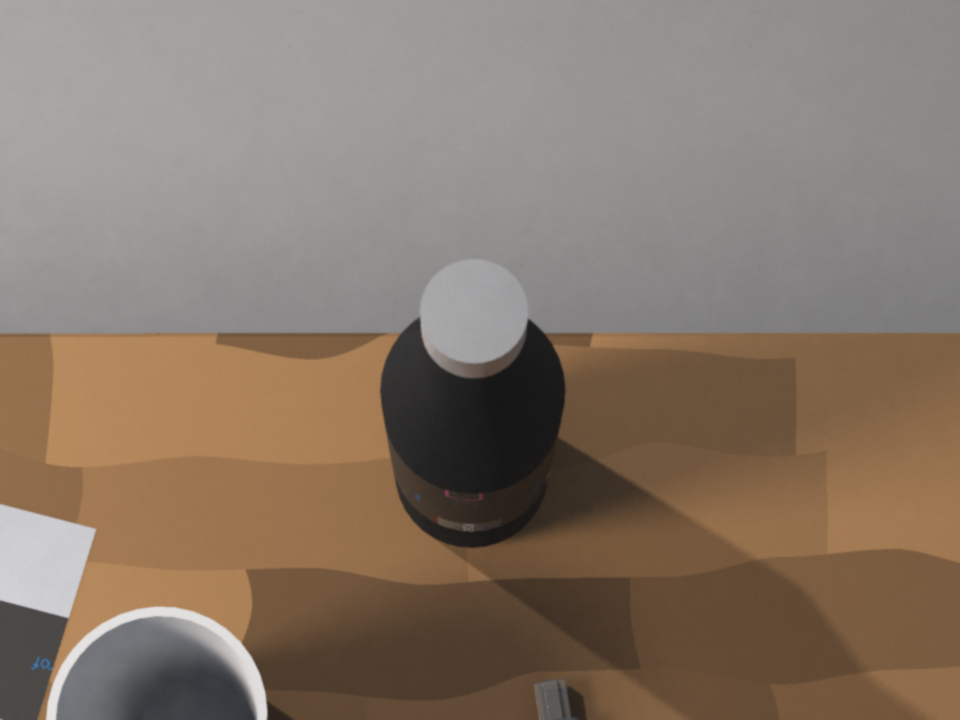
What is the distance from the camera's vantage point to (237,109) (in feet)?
4.994

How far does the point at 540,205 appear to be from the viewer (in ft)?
4.936

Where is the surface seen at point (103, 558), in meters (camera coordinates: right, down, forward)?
(-0.146, 0.077, 0.755)

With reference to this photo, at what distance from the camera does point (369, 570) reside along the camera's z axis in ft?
2.475

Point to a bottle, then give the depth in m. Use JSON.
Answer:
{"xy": [472, 407], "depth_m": 0.585}

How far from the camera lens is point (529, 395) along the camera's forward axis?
0.600 meters

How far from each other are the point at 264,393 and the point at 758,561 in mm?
204

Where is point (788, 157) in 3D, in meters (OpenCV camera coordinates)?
(0.240, -0.157, 1.516)

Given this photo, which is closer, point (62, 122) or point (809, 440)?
point (809, 440)

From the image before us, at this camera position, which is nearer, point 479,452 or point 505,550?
point 479,452

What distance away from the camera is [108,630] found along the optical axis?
0.643 metres

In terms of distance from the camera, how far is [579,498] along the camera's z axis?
76.2 cm

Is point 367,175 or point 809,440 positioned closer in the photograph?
point 809,440

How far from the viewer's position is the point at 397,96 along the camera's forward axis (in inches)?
60.07

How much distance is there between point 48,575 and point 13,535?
0.021 meters

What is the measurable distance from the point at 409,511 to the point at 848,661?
17.8 cm

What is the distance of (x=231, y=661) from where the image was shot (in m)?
0.676

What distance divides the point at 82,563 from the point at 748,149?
0.879m
